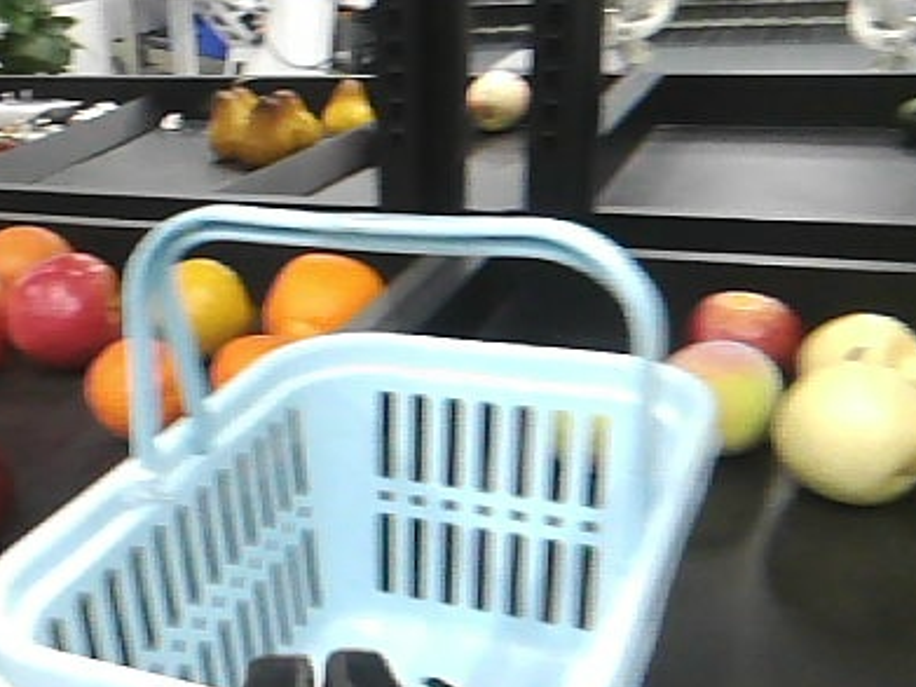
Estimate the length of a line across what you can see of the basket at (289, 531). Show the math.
True size ≈ 21.4 cm
Endpoints: (53, 515), (677, 558)
Size in pixels = √((677 − 53)² + (558 − 515)²) = 625 px
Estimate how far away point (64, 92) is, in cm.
204.7
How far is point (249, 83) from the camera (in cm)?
192.4
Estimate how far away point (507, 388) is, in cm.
52.1
